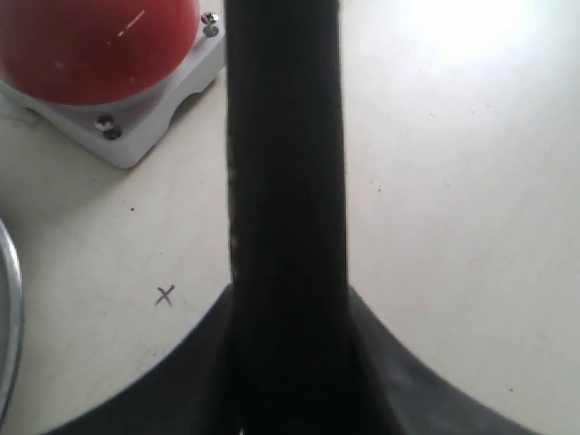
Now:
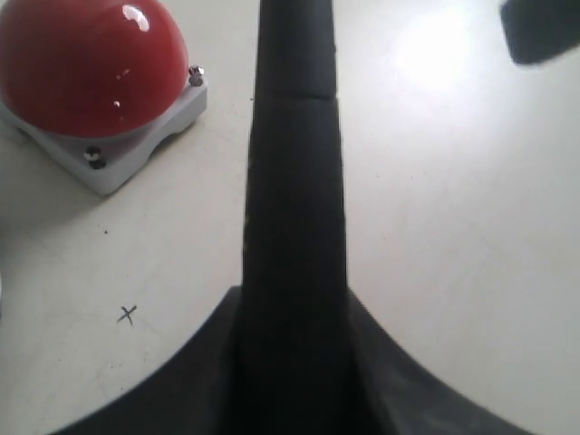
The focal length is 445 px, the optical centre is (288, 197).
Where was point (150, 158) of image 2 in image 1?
[172, 123]
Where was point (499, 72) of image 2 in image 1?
out of view
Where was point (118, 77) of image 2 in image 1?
[120, 33]
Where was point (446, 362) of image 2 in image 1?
[531, 322]
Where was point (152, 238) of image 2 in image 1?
[183, 212]
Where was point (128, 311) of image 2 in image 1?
[165, 292]
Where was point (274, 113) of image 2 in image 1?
moved
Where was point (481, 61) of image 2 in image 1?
out of view
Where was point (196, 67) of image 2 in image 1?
[209, 14]
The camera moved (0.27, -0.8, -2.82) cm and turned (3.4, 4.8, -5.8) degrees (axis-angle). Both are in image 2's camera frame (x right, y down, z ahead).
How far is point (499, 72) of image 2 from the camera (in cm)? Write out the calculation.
Match in image 1: out of view, so can't triangulate
Estimated depth ≈ 35.1 cm
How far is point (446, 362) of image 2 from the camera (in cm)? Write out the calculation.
Match in image 1: (531, 322)
Lens distortion: small
Without the rotation = (531, 322) rotated by (-3.4, -4.8, 5.8) degrees = (474, 367)
Parallax in x = 474 - 446 = 28 px
Pixels from centre = 474 - 288 = 186 px
Depth = (focal length · move right - pixels from centre · move ahead) / parallax = (445 · 0.27 - 186 · (-2.82)) / 28 = (120.15 - (-524.52)) / 28 = 644.67 / 28 = 23.0 cm
